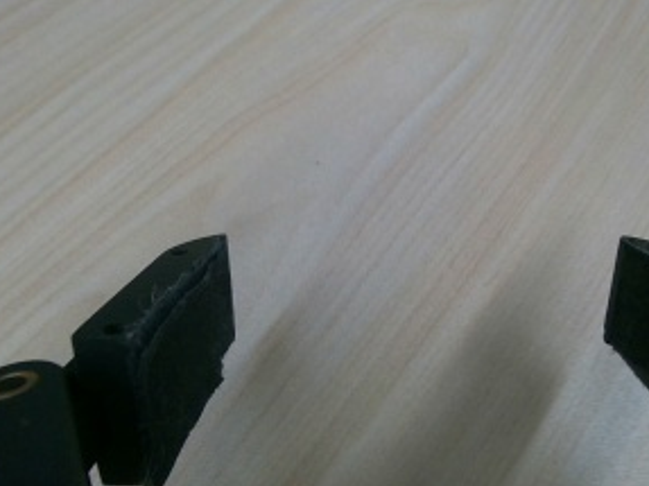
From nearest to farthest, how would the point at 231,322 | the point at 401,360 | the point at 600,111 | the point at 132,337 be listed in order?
the point at 132,337, the point at 231,322, the point at 401,360, the point at 600,111

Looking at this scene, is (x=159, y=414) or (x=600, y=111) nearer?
(x=159, y=414)

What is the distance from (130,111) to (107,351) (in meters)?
0.103

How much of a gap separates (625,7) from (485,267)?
10.9cm

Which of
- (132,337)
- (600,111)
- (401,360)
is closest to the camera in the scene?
(132,337)

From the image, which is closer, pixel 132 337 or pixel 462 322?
pixel 132 337

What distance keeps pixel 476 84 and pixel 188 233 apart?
94 millimetres

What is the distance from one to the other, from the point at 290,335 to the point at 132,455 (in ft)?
0.181

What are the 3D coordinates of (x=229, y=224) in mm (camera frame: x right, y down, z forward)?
(-25, -5, 133)

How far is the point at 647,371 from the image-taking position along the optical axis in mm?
79

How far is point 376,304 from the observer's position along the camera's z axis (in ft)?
0.400

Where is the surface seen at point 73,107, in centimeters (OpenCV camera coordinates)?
(-7.3, -4.0, 15.1)

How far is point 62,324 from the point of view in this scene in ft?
0.414

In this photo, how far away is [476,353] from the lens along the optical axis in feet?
0.378

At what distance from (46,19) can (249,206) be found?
9.9cm

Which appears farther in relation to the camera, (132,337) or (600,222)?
(600,222)

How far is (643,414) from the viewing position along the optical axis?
10.7 centimetres

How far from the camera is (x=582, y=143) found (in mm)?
135

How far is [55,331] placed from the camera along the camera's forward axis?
0.413 feet

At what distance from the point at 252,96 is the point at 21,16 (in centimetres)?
8.3

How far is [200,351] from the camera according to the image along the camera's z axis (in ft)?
0.274

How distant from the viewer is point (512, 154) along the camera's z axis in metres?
0.135

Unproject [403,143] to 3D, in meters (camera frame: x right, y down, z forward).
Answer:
(0.023, -0.029, 0.139)
